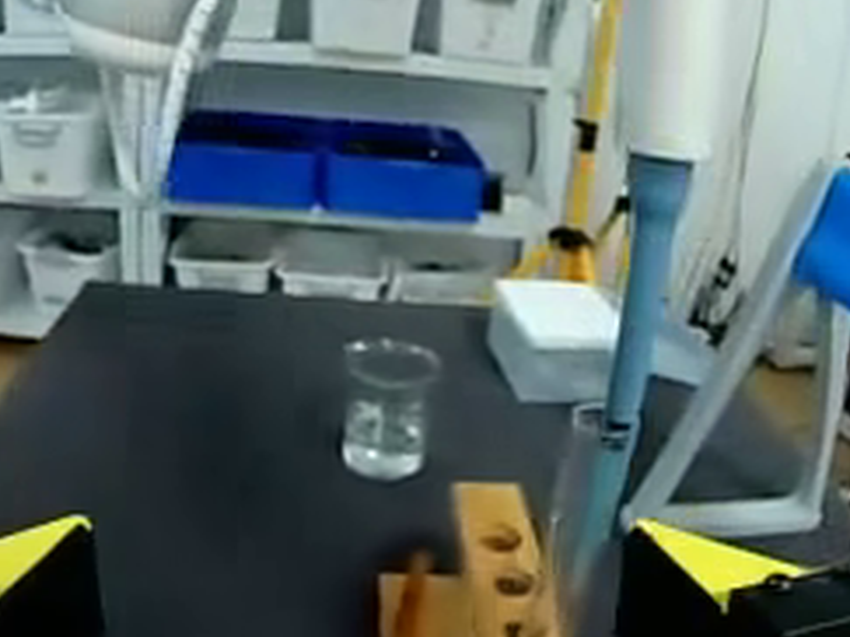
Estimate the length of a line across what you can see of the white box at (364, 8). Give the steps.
Actual span: about 25.5 cm
Edge pixels: (313, 8), (418, 8)
Span in the image = 418 - 313 = 105 px
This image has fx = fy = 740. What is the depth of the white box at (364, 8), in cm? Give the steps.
Depth = focal length * actual span / span in the image = 740 * 25.5 / 105 = 179.7 cm
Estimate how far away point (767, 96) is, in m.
2.391
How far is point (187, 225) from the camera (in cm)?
223.0
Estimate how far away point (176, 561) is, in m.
0.409
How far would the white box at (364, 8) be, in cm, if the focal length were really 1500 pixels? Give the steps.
Depth = focal length * actual span / span in the image = 1500 * 25.5 / 105 = 364.3 cm
